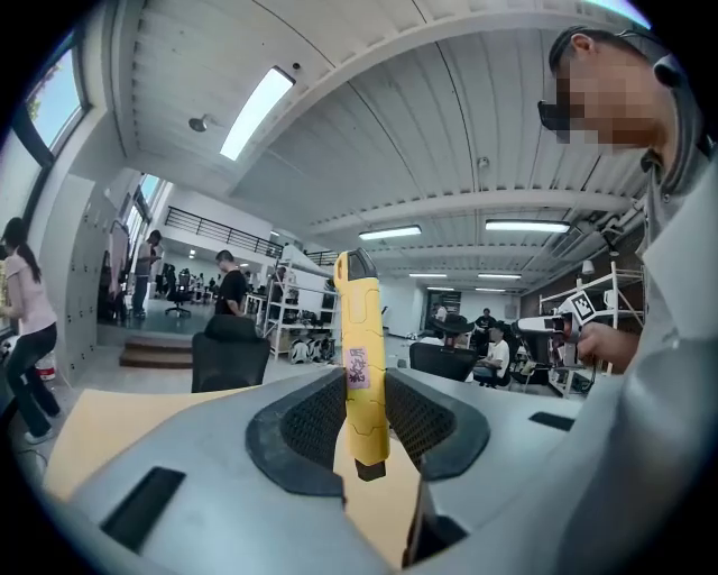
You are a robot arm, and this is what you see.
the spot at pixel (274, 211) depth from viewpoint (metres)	3.02
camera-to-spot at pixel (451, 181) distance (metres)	1.82
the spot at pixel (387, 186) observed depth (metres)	2.18
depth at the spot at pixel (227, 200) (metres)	2.32
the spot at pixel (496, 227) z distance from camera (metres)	1.93
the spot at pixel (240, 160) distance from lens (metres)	1.63
